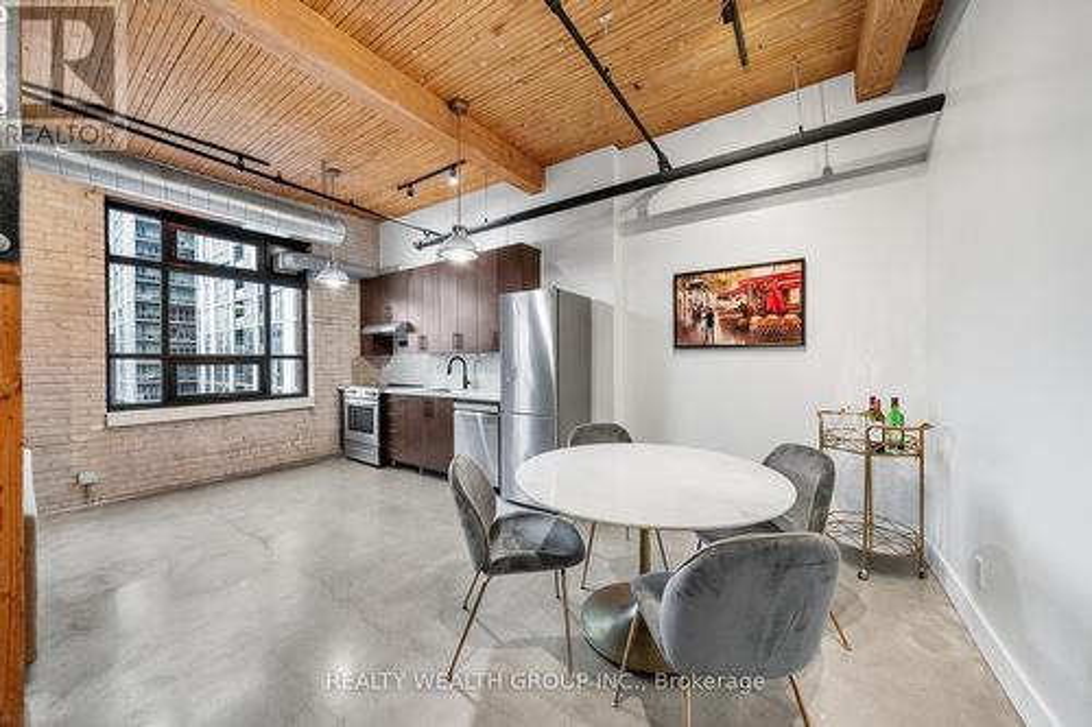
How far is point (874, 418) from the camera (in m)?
2.72
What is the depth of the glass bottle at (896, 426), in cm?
270.7
